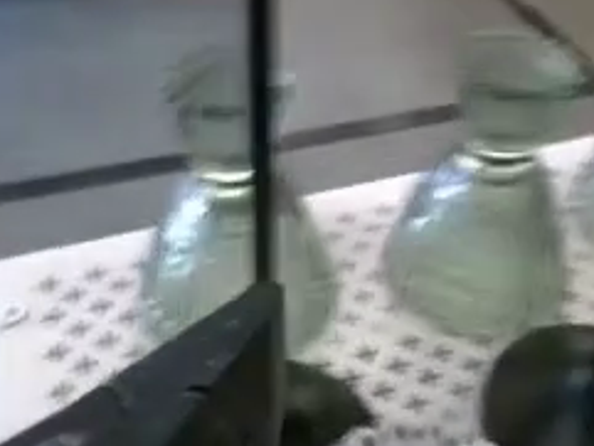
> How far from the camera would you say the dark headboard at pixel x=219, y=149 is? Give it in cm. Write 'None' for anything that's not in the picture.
None
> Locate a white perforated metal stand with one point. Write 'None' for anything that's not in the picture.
x=55, y=304
